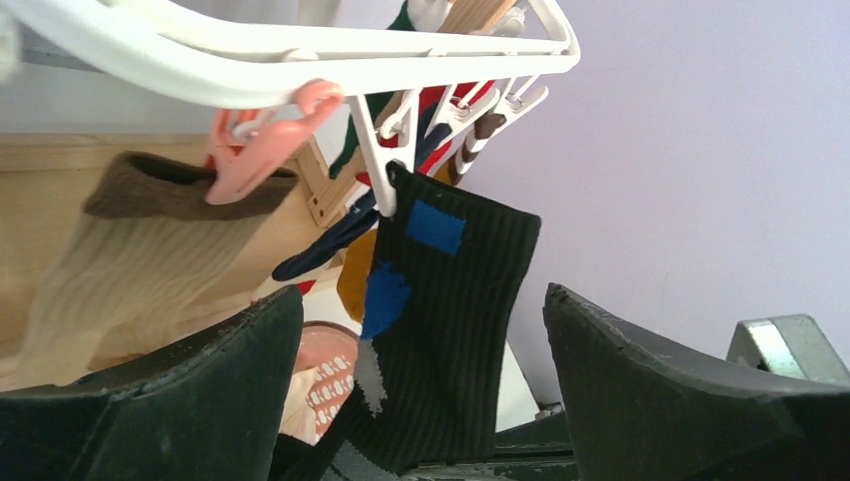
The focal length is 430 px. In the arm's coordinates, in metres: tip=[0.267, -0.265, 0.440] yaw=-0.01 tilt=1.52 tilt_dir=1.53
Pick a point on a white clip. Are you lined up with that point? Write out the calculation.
White clip: pixel (379, 155)
Spot straight below the gripper: (154, 460)
Offset right in the image ≈ -0.018 m, after correcting for the viewing angle (in raw pixels, the point is right of the landing spot)
Offset up in the image ≈ 0.063 m
Image right, in the arm's axes = (cos(yaw), sin(yaw)) = (cos(-0.01), sin(-0.01)) = (1.000, -0.010)
Image up, in the arm's axes = (-sin(yaw), cos(yaw)) = (0.010, 1.000)
Move = offset right × image right + offset up × image up = -0.018 × (1.000, -0.010) + 0.063 × (0.010, 1.000) = (-0.017, 0.063) m
Goal = tip + move = (0.267, -0.265) + (-0.017, 0.063) = (0.250, -0.202) m
Length of the move = √((-0.017)² + 0.063²) = 0.065 m
Lined up (within 0.02 m)? 0.065 ≥ 0.02, so no
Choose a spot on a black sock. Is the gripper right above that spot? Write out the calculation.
Black sock: pixel (455, 239)
Spot straight below the gripper: (154, 460)
Offset right in the image ≈ 0.020 m
Offset up in the image ≈ 0.034 m
Image right, in the arm's axes = (cos(yaw), sin(yaw)) = (cos(-0.01), sin(-0.01)) = (1.000, -0.010)
Image up, in the arm's axes = (-sin(yaw), cos(yaw)) = (0.010, 1.000)
Move = offset right × image right + offset up × image up = 0.020 × (1.000, -0.010) + 0.034 × (0.010, 1.000) = (0.020, 0.034) m
Goal = tip + move = (0.267, -0.265) + (0.020, 0.034) = (0.287, -0.231) m
Length of the move = √(0.020² + 0.034²) = 0.039 m
Lined up (within 0.02 m)? 0.039 ≥ 0.02, so no
